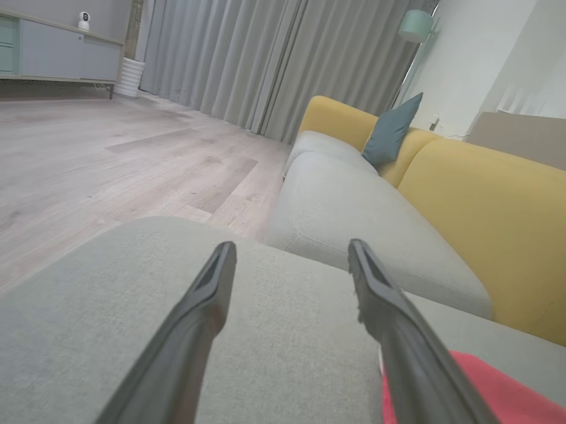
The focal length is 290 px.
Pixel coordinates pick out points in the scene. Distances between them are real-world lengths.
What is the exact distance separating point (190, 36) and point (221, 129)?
1262 mm

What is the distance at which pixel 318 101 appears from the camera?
110.79 inches

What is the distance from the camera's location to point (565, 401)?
31.8 centimetres

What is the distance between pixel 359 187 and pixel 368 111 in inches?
110.24

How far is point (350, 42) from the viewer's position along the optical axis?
3318mm

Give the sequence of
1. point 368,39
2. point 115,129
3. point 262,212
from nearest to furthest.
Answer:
point 262,212 → point 115,129 → point 368,39

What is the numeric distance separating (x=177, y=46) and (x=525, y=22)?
3.34 metres

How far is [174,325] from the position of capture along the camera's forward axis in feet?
0.23

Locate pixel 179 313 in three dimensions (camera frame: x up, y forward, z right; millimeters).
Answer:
(-26, 74, -27)

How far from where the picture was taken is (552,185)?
0.71m

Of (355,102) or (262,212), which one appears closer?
(262,212)

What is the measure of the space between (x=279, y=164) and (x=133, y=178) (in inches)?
55.32

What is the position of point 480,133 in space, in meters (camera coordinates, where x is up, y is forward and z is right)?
(0.450, 1.611, 1.126)

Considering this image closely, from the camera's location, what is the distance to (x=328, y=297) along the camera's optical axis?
37.5 cm

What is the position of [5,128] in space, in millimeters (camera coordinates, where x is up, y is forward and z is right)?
(404, 1381, -1341)

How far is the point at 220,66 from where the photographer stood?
11.467 ft

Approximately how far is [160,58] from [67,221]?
3278 millimetres

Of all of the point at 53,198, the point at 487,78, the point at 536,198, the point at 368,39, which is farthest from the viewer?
the point at 368,39

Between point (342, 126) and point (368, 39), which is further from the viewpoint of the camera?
point (368, 39)

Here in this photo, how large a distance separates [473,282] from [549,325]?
0.570 feet

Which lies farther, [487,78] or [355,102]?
[355,102]

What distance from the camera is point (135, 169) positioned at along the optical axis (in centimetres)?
145.9

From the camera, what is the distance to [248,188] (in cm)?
177.9
